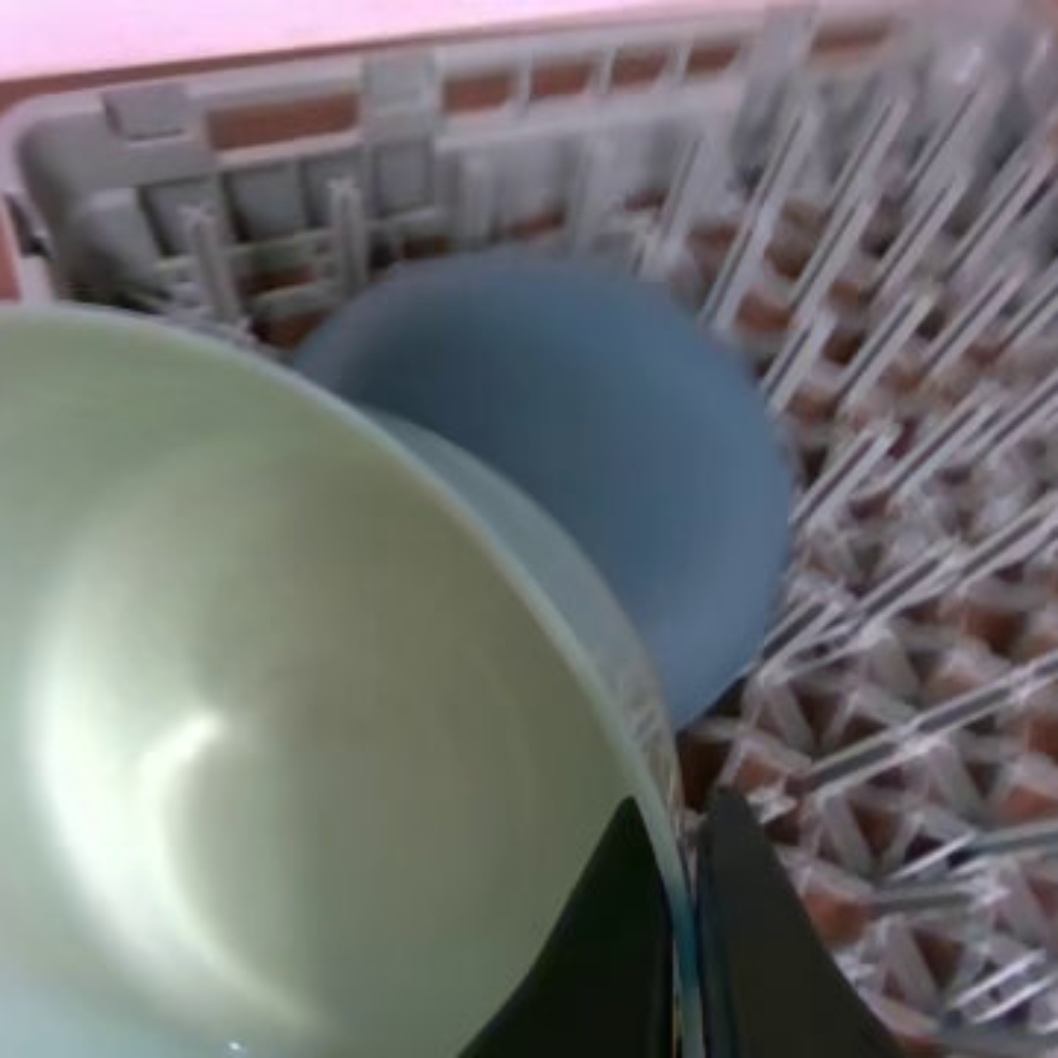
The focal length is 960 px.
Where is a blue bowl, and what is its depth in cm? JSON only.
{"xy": [524, 351], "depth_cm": 33.3}
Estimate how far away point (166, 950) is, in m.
0.142
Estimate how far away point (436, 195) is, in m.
0.409
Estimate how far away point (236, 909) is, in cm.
14.3
